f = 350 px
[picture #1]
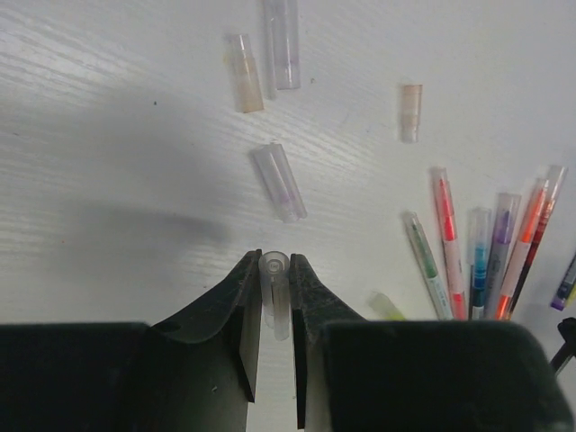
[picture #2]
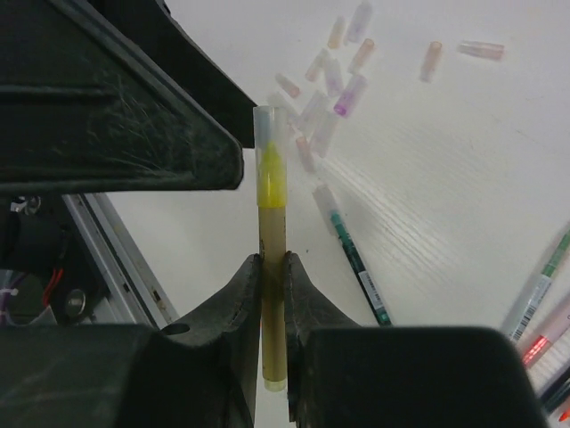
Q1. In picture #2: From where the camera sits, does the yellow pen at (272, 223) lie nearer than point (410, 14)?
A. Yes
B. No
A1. A. Yes

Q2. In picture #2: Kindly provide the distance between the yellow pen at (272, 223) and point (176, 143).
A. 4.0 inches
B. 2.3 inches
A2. B. 2.3 inches

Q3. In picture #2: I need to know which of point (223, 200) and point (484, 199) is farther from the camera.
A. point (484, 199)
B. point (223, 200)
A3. B. point (223, 200)

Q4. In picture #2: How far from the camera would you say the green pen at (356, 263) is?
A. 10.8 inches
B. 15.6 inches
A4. A. 10.8 inches

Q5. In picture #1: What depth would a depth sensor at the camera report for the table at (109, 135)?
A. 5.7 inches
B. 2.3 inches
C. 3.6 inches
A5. A. 5.7 inches

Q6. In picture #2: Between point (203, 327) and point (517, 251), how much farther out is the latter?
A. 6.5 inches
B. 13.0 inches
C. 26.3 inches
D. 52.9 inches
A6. A. 6.5 inches

